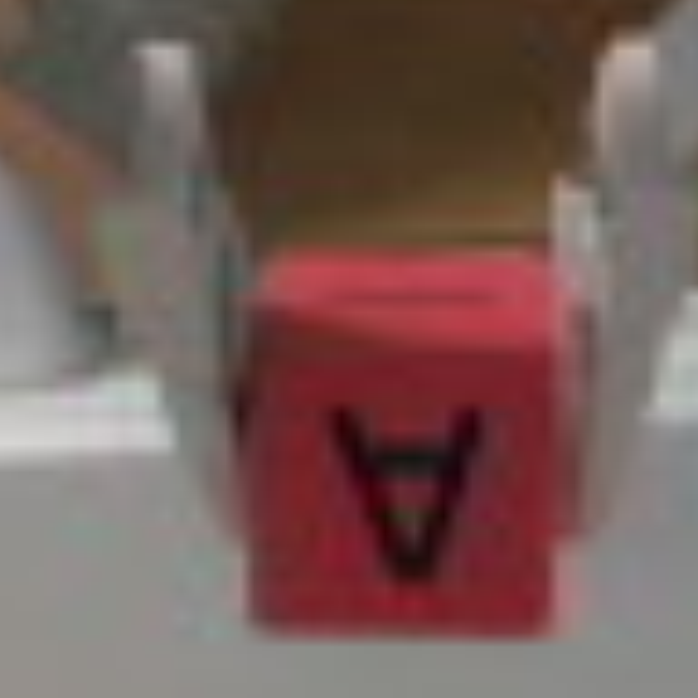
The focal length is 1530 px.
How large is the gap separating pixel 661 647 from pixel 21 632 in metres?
0.105

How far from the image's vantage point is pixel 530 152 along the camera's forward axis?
1.012 ft

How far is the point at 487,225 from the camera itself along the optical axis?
0.282 meters

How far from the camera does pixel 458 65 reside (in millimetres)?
353

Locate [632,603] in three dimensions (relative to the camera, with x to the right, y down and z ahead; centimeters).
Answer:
(4.6, 4.2, 24.5)

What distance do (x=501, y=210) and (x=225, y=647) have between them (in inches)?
3.79

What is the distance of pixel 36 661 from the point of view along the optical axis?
256 mm

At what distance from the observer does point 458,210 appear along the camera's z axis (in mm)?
289

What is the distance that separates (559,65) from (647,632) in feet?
0.489

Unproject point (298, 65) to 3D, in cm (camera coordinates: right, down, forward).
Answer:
(-1.2, -6.6, 36.2)

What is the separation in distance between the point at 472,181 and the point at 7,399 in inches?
3.91

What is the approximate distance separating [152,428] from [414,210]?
7.5 cm

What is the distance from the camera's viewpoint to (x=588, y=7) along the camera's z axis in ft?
1.226

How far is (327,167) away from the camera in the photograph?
31.6 cm

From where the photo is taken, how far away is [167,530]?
24.6cm

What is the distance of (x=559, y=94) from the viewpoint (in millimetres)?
333

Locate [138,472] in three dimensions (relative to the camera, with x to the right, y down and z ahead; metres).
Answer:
(-0.033, 0.020, 0.244)
